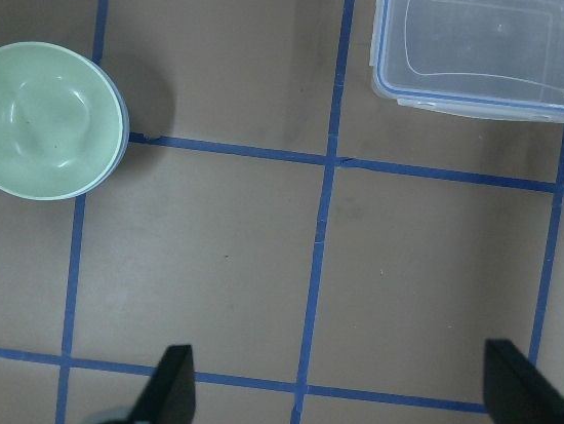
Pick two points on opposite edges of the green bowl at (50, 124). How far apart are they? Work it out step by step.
True span: about 13.5 cm
Edge pixels: (49, 44), (49, 199)
Span in the image = 199 - 44 = 155 px
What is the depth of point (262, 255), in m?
0.490
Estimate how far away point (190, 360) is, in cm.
14.0
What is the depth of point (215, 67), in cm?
48.0
